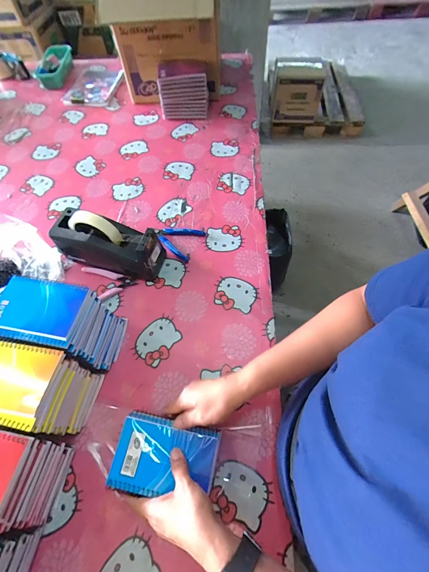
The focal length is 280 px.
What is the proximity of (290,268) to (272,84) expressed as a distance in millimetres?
1442

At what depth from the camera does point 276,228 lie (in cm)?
134.1

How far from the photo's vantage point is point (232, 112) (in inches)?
34.35

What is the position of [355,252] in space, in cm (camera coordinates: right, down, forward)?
(80.1, -19.2, 159.6)

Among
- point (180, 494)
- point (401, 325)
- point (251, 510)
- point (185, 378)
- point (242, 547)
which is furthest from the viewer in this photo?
point (185, 378)

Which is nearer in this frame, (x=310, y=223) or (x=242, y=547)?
(x=242, y=547)

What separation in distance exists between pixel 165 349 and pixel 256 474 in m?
0.24

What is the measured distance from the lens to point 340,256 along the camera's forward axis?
1.59 meters

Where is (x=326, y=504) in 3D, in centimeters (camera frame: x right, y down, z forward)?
(9.3, 18.1, 23.3)

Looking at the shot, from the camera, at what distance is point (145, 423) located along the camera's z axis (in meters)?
0.40

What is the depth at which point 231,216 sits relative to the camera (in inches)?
26.05

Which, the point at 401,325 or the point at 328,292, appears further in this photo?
the point at 328,292

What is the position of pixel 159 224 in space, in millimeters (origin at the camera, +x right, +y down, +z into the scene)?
(-128, -142, 654)

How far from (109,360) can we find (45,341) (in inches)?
4.71

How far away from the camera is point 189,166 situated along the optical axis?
751 millimetres

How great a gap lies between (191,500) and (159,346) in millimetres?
249

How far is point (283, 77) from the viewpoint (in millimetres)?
1890

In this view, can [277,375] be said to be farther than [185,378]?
No

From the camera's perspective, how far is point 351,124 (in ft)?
6.70

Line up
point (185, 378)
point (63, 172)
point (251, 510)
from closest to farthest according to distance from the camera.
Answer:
point (251, 510)
point (185, 378)
point (63, 172)

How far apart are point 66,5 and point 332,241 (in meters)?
2.28

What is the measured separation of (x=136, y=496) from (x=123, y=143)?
838 mm

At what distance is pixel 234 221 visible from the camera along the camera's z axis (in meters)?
0.65
